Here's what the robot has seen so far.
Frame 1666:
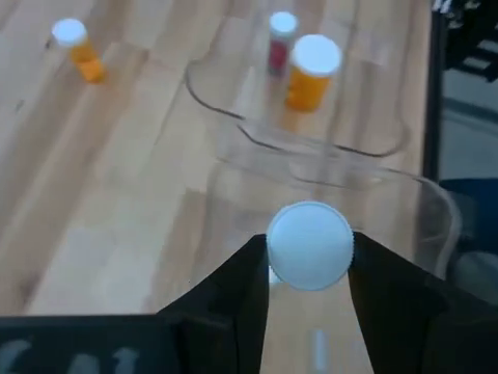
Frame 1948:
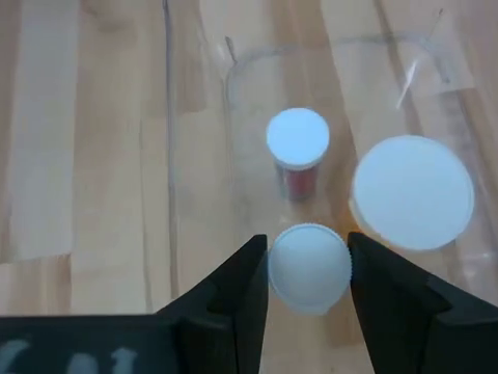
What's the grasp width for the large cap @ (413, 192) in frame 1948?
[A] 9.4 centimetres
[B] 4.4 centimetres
B

